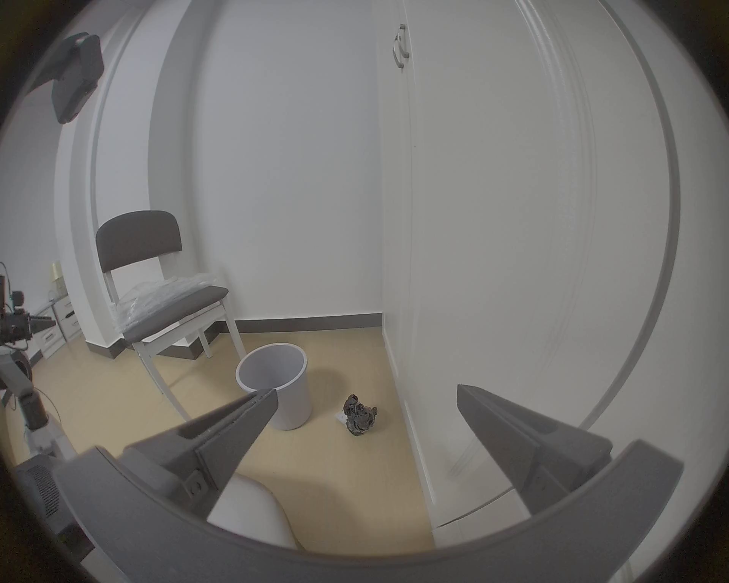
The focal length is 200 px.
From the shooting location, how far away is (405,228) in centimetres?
44.5

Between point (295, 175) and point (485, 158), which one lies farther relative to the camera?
point (295, 175)

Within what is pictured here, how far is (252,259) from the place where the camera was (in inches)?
38.29

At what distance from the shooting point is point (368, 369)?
2.810 feet

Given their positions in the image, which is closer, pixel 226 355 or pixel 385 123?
pixel 385 123

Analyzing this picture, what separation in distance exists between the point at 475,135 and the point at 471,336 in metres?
0.229

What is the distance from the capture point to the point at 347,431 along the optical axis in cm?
57.4

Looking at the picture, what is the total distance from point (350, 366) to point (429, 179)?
2.672ft

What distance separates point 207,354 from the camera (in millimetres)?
875

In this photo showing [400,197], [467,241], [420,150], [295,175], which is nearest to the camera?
[467,241]

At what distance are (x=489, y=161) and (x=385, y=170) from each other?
0.544 meters

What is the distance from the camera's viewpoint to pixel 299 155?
0.804 m

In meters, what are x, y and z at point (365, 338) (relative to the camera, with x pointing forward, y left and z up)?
(1.081, 0.001, -0.258)

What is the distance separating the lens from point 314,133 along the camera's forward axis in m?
0.769

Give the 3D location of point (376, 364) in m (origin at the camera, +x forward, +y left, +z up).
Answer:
(0.887, -0.052, -0.339)

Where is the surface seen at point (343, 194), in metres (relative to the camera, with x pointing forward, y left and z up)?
(0.898, 0.105, 0.479)

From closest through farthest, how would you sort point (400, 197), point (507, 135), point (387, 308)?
point (507, 135) < point (400, 197) < point (387, 308)

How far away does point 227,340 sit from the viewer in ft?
3.430

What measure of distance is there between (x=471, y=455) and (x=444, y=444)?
8.8cm

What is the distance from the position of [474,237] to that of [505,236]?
47 millimetres

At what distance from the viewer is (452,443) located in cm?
25.0

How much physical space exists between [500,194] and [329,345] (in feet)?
3.316
